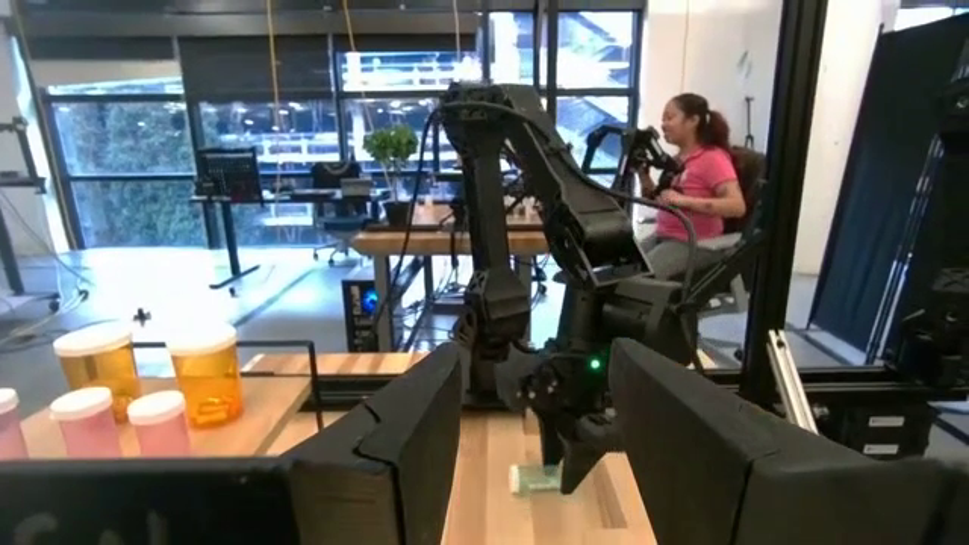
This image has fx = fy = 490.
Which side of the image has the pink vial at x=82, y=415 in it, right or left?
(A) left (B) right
(A)
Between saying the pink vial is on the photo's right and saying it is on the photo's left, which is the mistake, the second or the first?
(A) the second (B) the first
(B)
